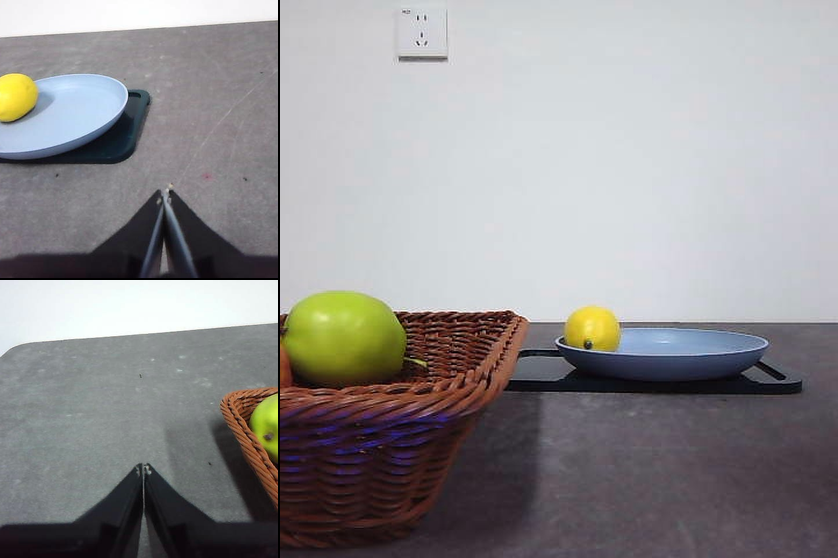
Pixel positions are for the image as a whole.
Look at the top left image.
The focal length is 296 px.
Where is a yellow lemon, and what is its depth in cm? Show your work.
Pixel: (11, 97)
Edges: (0, 77), (20, 117)
Span in the image = √((20 - 0)² + (117 - 77)²) = 45 px
True span ≈ 5.7 cm
Depth = focal length × true span / span in the image = 296 × 5.7 / 45 = 37.5 cm
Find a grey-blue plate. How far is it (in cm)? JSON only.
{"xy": [66, 117], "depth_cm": 39.9}
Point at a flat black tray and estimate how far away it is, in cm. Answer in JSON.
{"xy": [127, 134], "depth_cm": 35.9}
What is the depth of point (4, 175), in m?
0.33
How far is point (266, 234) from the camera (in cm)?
24.0
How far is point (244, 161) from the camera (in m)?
0.31
